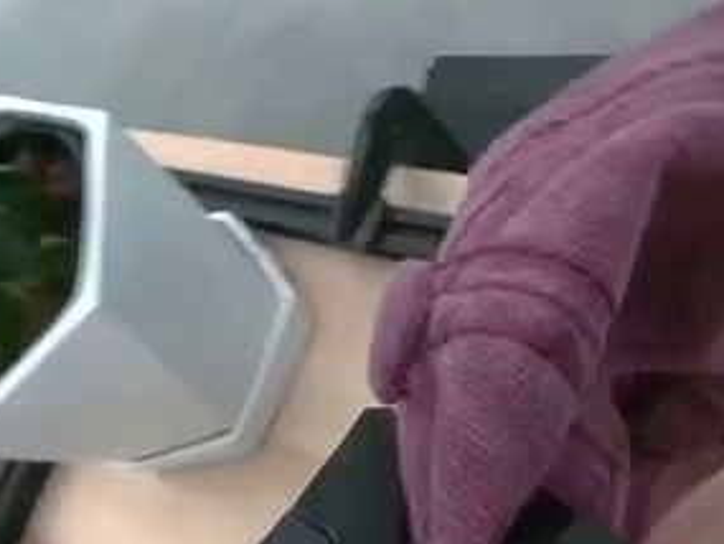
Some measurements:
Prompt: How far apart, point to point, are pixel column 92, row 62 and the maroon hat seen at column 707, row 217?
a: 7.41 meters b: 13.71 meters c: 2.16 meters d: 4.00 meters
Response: c

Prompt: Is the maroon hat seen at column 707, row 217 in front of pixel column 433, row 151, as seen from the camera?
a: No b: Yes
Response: b

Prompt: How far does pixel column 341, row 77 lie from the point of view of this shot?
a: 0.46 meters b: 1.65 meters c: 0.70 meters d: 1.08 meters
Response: b

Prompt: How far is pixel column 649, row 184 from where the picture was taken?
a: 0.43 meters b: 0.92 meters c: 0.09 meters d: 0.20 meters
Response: c

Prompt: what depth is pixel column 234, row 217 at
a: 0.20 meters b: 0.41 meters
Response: b

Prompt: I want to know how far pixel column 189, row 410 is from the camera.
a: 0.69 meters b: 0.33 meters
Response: b

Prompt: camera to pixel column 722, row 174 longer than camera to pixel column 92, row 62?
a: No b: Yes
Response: a

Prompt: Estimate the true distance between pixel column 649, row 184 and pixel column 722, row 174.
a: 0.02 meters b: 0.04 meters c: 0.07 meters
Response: a

